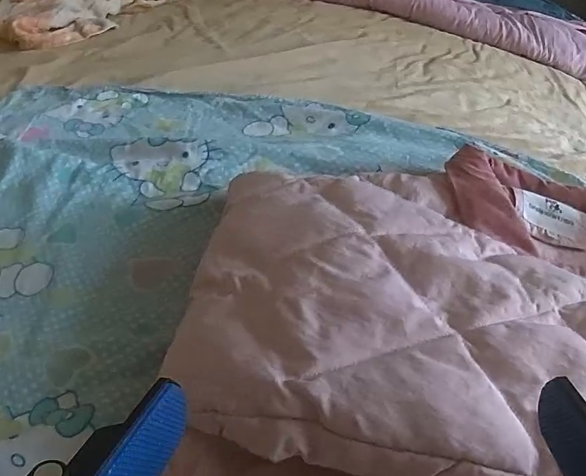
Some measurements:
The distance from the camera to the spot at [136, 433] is 8.3 centimeters.
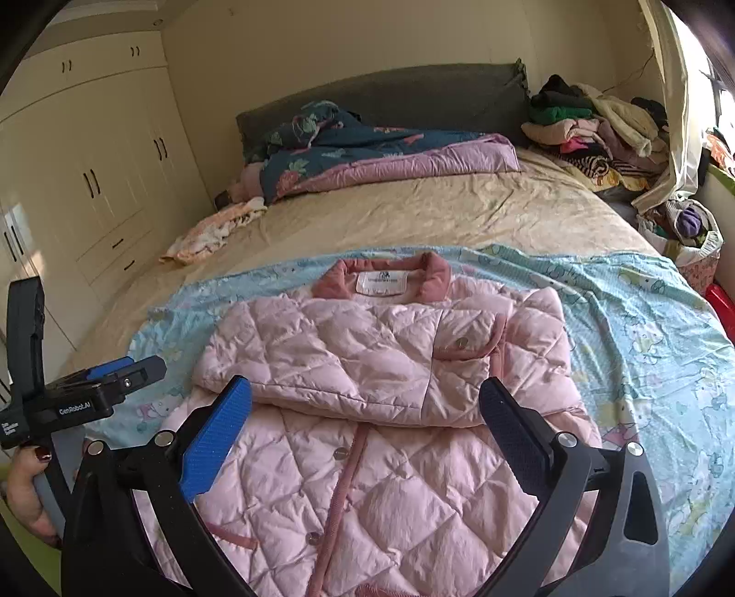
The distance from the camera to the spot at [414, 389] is 27.2 centimeters.
